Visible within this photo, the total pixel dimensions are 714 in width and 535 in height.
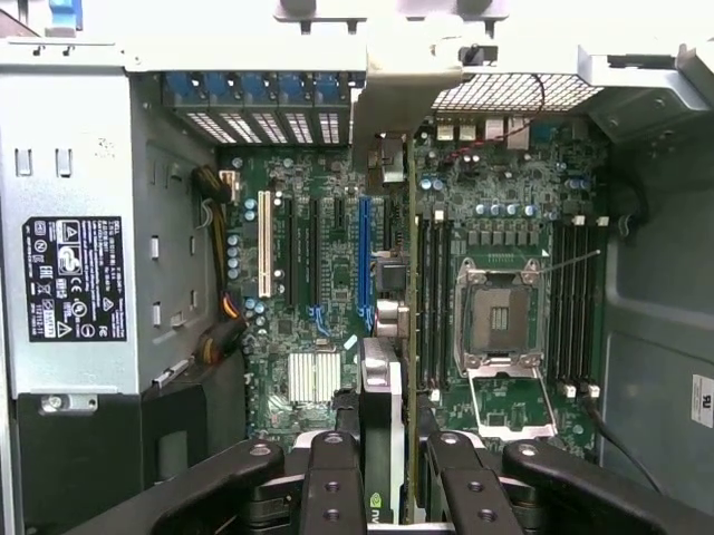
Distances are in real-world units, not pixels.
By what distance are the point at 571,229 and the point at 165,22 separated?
385mm

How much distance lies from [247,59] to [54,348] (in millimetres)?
176

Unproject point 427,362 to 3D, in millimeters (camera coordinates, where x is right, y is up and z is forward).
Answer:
(61, -76, 373)

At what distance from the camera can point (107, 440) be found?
22.7 centimetres

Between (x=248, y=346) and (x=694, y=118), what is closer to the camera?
(x=694, y=118)

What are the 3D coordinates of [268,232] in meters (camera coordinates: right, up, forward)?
(-0.070, 0.033, 0.353)

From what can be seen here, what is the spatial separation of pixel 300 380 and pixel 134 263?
0.612ft

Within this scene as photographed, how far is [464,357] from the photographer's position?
37.4 cm

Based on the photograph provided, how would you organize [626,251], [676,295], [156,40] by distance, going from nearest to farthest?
[156,40] < [676,295] < [626,251]

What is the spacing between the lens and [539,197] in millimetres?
368

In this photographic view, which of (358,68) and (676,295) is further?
(676,295)

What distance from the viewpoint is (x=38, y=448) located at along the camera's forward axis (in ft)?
0.739

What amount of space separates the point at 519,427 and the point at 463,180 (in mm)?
204

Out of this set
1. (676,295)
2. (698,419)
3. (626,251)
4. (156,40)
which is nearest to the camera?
(156,40)

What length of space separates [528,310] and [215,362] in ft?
0.837

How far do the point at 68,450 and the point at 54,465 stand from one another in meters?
0.011

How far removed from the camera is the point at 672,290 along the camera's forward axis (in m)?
0.302

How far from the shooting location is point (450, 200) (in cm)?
36.7

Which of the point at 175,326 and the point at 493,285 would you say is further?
the point at 493,285

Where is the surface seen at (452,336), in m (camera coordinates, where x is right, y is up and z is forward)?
(0.082, -0.054, 0.375)

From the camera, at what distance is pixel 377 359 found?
135 millimetres

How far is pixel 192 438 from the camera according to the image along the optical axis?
10.08 inches

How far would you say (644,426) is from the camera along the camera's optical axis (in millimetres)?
327
